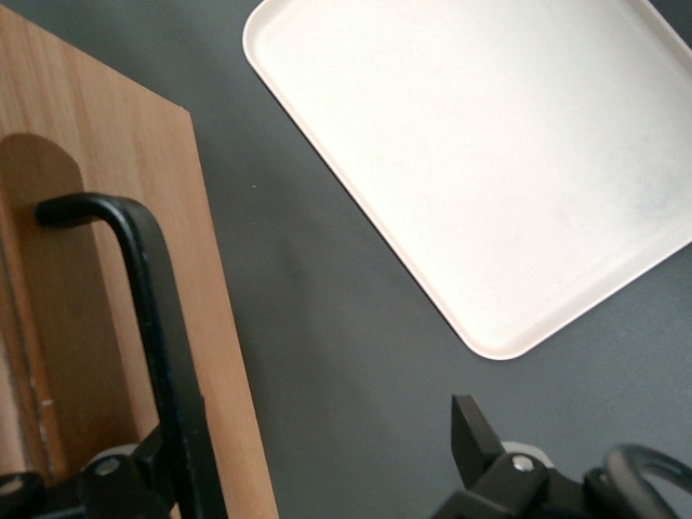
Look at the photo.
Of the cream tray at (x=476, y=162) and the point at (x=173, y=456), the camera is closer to the point at (x=173, y=456).
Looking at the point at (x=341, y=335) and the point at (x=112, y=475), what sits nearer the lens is the point at (x=112, y=475).
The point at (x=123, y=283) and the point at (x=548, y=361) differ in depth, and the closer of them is the point at (x=123, y=283).
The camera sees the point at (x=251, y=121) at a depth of 39 cm.
